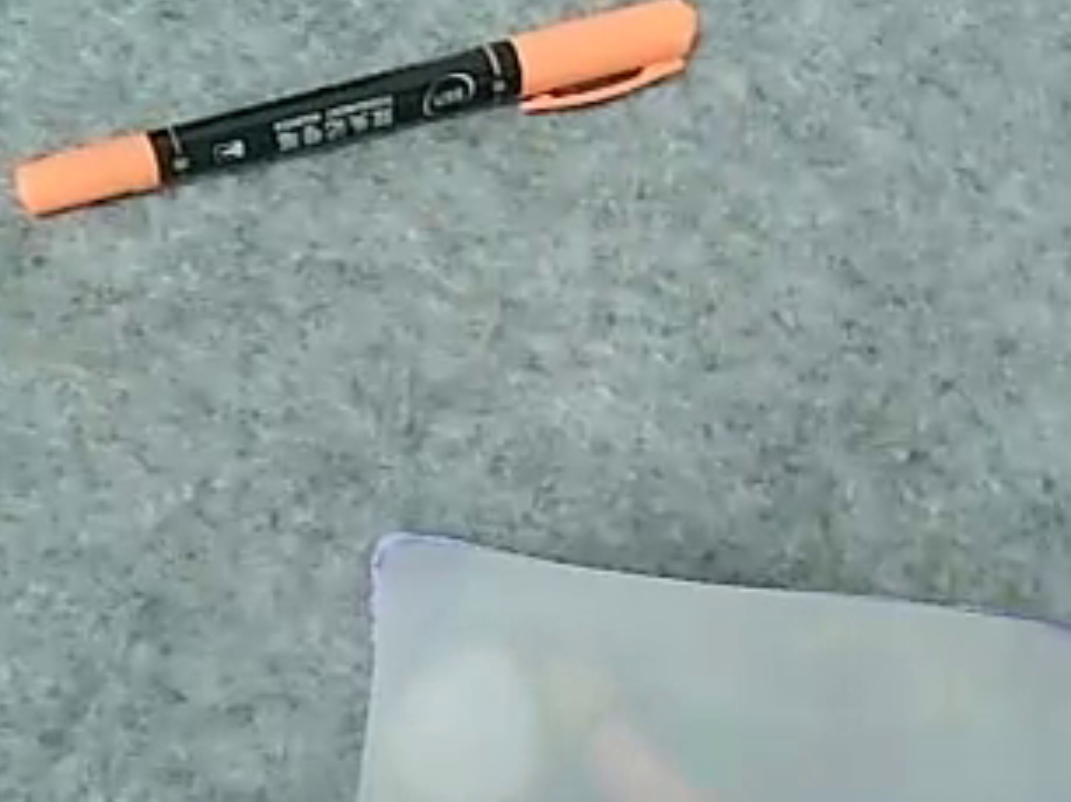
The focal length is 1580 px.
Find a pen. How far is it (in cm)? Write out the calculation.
Location: (582, 61)
Edges: (22, 201), (695, 33)
Span in the image = √((695 − 22)² + (201 − 33)²) = 694 px
Real span ≈ 14.1 cm
Distance from the camera = focal length × real span / span in the image = 1580 × 14.1 / 694 = 32.1 cm
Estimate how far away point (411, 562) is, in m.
0.30
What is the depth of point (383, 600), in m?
0.30
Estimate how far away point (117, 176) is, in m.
0.30
